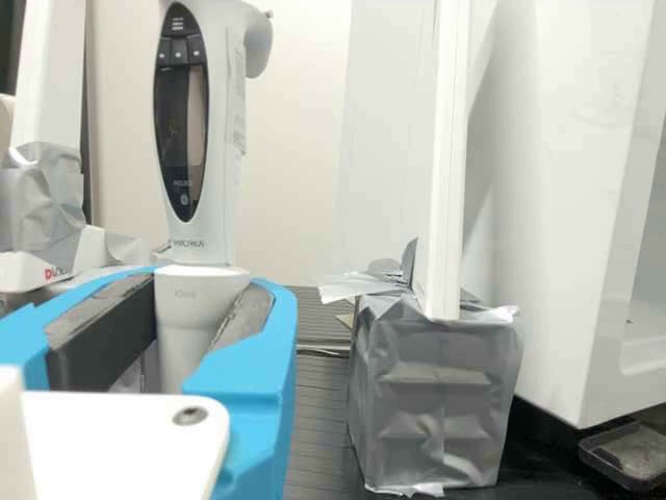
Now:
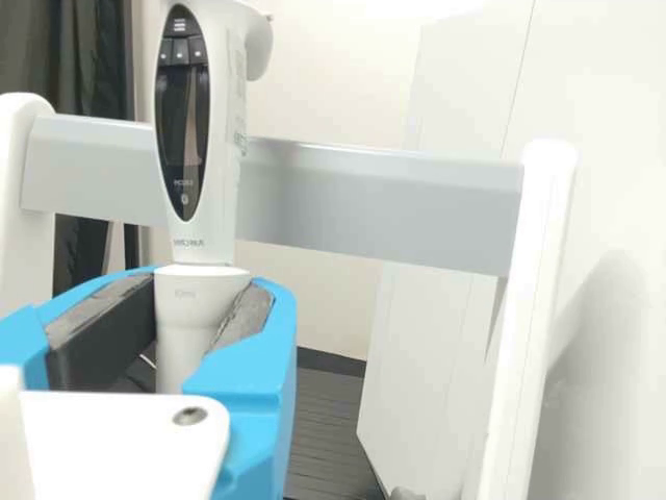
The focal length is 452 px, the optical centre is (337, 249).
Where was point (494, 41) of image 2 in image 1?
out of view
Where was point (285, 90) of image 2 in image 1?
hidden
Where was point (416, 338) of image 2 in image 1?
[376, 158]
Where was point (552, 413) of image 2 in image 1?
[483, 122]
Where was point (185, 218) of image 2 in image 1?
moved
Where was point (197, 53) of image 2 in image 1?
moved
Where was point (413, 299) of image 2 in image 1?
[371, 131]
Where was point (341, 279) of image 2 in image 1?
[296, 238]
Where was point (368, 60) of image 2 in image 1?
[308, 33]
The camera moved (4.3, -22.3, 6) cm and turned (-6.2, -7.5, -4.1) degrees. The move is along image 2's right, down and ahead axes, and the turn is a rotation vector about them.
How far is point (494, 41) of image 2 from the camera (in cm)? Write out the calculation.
Same point in image 1: out of view, so can't triangulate
Estimated depth ≈ 31.2 cm
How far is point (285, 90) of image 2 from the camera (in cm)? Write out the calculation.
Same point in image 1: hidden, so can't triangulate
Estimated depth ≈ 98.6 cm
